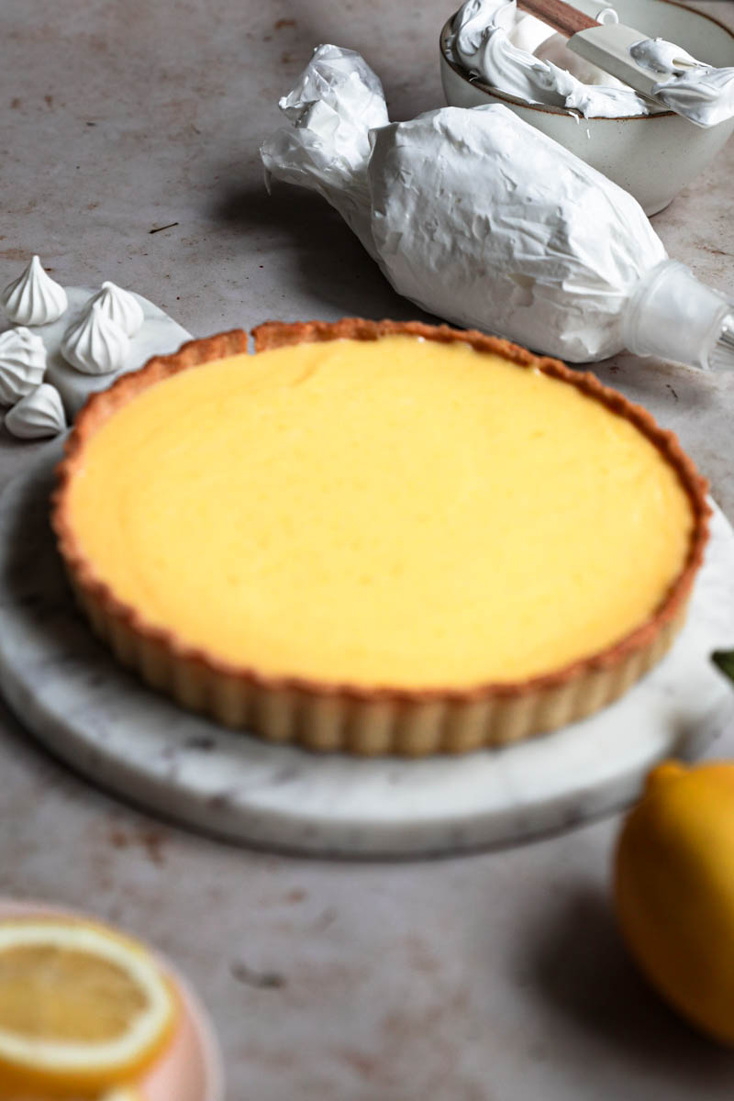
<question>Exceeds 7 centimeters in width: the meringue kiss near (94, 342)? Return a boolean.</question>
<answer>False</answer>
<question>Exceeds 5.1 centimeters in width: the white meringue in piping bag near (475, 215)? Return a boolean.</question>
<answer>True</answer>
<question>What's your best estimate of how long the lemon curd tart near (379, 535) is? In centimeters, please.</question>
<answer>25.2 centimeters</answer>
<question>What's the straight distance from the golden tart crust near (351, 701) over to the meringue kiss near (94, 342)? In centimeters, please.</question>
<answer>25.4 centimeters</answer>
<question>Of the golden tart crust near (351, 701) and the meringue kiss near (94, 342), which lies nearer to the camera?</question>
<answer>The golden tart crust</answer>
